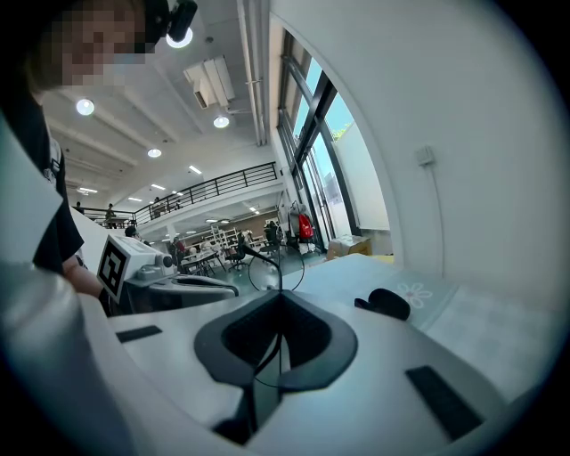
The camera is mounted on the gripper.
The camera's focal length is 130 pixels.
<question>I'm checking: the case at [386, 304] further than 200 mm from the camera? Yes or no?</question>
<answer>Yes.</answer>
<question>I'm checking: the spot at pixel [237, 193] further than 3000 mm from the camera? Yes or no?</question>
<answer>Yes.</answer>
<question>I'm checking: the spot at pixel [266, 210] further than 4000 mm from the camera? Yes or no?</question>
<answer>Yes.</answer>
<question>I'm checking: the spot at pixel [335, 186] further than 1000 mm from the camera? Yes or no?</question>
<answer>Yes.</answer>
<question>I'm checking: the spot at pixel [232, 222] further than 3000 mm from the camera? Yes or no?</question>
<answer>Yes.</answer>
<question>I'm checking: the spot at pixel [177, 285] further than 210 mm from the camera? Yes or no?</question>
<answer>No.</answer>
